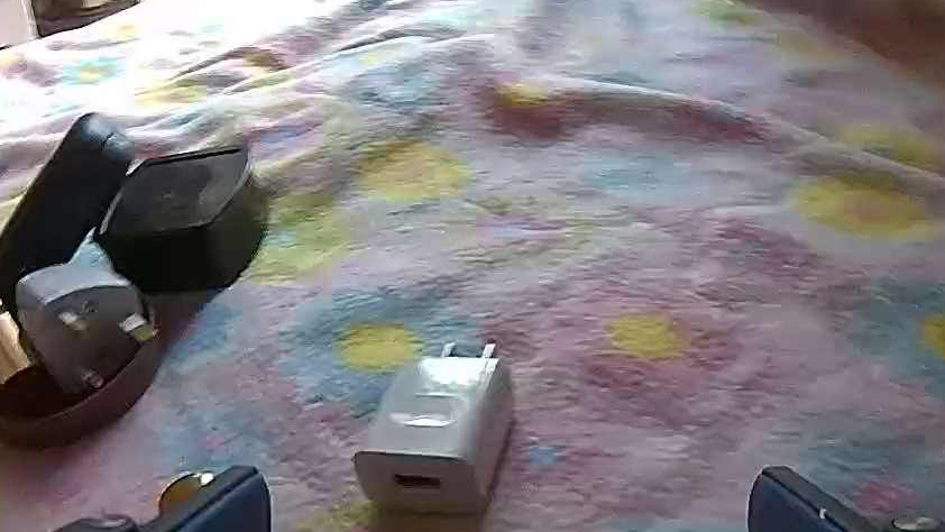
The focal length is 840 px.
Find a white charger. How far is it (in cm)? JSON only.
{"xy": [439, 430], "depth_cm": 20.7}
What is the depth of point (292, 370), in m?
0.260
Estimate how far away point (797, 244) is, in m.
0.283
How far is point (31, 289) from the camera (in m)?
0.250
